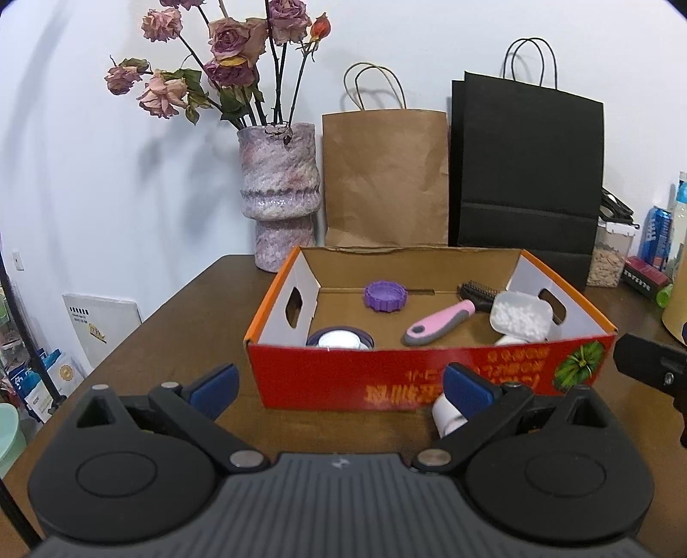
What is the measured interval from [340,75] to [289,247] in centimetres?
32.2

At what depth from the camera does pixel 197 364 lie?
31.4 centimetres

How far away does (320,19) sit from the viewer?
0.869ft

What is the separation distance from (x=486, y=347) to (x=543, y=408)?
14.3 cm

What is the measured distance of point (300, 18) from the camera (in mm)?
291

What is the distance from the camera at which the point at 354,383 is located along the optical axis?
0.238m

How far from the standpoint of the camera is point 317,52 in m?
0.462

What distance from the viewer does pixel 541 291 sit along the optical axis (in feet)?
1.173

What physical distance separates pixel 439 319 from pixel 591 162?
369 mm

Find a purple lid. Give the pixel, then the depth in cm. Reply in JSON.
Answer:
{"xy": [385, 295], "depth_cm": 40.4}

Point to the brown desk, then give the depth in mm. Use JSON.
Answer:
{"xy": [171, 338], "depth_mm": 357}

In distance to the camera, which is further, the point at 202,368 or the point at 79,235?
the point at 79,235

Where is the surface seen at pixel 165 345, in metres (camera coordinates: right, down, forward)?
(-0.213, 0.071, 0.341)

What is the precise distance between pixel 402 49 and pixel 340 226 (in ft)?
1.130

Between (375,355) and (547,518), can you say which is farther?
(375,355)

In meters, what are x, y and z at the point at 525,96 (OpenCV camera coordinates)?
(0.273, -0.285, 0.360)

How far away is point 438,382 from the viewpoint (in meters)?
0.234

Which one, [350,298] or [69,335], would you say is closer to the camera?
[350,298]

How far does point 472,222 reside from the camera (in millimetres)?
445
